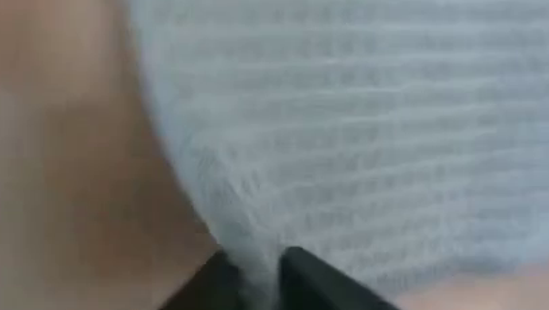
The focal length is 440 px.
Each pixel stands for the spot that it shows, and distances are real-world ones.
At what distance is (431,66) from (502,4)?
3.1cm

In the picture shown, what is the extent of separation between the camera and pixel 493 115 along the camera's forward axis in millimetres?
149

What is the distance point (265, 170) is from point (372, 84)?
3.8 cm

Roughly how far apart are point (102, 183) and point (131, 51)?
3.0cm

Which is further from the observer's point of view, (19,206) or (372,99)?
(372,99)

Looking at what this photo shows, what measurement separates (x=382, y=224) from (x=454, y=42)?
2.22 inches

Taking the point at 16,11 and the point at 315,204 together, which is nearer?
the point at 16,11

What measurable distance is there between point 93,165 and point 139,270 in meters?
0.029

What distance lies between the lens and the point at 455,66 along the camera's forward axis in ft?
0.453

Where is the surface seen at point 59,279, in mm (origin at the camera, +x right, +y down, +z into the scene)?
(-50, 29, 94)

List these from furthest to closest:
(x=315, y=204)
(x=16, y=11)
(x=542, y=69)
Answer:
(x=542, y=69) > (x=315, y=204) > (x=16, y=11)

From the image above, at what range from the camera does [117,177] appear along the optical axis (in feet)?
0.317

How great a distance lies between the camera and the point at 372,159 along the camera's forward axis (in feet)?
0.422

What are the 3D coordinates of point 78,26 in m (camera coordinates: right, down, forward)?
(-0.041, -0.027, 0.087)

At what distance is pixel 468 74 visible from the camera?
0.463 feet

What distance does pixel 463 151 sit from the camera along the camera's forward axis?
0.145 m

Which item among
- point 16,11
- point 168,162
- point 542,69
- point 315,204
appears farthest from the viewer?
point 542,69

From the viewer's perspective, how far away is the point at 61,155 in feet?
0.295

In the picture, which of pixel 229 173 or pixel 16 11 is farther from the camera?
pixel 229 173

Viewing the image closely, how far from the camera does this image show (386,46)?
12.5 centimetres

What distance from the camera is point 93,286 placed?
98 millimetres

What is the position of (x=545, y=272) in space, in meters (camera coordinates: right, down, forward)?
(0.108, 0.048, 0.186)

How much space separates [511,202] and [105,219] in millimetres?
136
